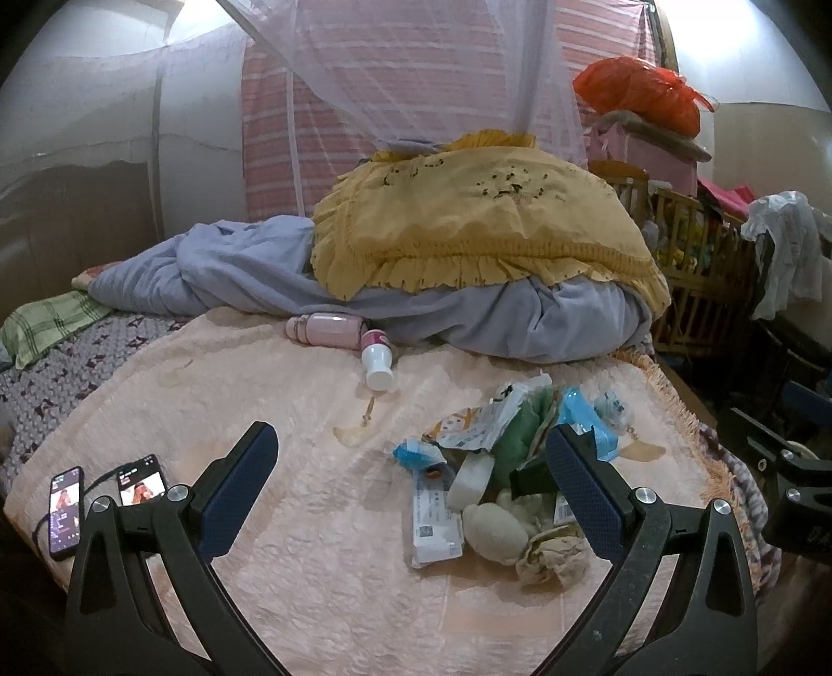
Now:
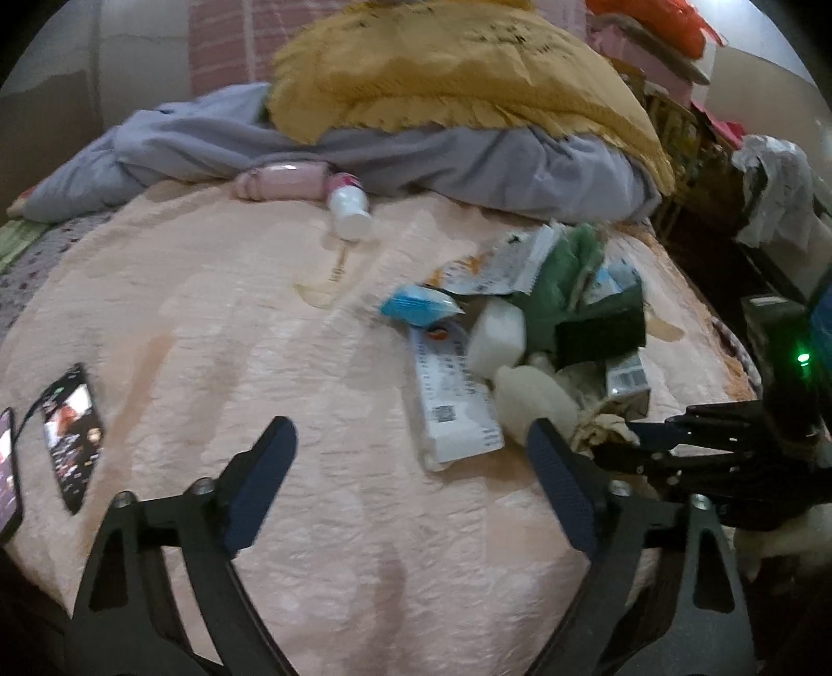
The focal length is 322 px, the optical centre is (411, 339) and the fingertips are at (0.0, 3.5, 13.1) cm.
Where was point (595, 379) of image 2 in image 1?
[550, 507]
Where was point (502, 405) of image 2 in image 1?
[467, 529]
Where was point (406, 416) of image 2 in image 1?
[402, 531]
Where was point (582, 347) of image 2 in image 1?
[529, 488]
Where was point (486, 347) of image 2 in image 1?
[458, 491]
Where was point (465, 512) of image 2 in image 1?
[432, 597]
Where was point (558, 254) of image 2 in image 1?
[522, 413]
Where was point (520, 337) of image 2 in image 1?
[485, 483]
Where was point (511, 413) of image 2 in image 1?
[472, 535]
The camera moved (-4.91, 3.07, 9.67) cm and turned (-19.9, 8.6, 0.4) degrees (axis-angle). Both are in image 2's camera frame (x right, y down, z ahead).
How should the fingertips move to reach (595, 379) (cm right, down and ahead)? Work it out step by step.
In image 1: (550, 507)
Lens distortion: large, but it mostly cancels out here
With the camera's turn undone = (550, 507) rotated by (19.9, -8.6, -0.4) degrees = (485, 377)
Shift in x = 485 − 595 = -110 px
Pixels from centre = 485 − 411 = 74 px
Depth = (focal length × move right − pixels from centre × move ahead) / shift = (322 × (-4.91) − 74 × 9.67) / (-110) = (-1581.02 − 715.58) / (-110) = -2296.6 / (-110) = 20.9 cm
Right of the camera ≈ 13.7 cm
Down from the camera ≈ 3.0 cm
Offset = (right, down, depth) − fingertips = (13.7, 3.0, 20.9) − (0.0, 3.5, 13.1) = (13.7, -0.5, 7.8) cm
Between the fingers? no
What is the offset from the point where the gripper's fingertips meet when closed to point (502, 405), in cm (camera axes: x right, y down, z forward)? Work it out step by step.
In image 1: (467, 529)
Lens distortion: large, but it mostly cancels out here
With the camera's turn undone = (467, 529) rotated by (19.9, -8.6, -0.4) degrees = (415, 398)
Shift in x = 415 − 502 = -87 px
Pixels from centre = 415 − 411 = 4 px
Depth = (focal length × move right − pixels from centre × move ahead) / shift = (322 × (-4.91) − 4 × 9.67) / (-87) = (-1581.02 − 38.68) / (-87) = -1619.7 / (-87) = 18.6 cm
Right of the camera ≈ 5.5 cm
Down from the camera ≈ 4.0 cm
Offset = (right, down, depth) − fingertips = (5.5, 4.0, 18.6) − (0.0, 3.5, 13.1) = (5.5, 0.5, 5.5) cm
Between the fingers? no
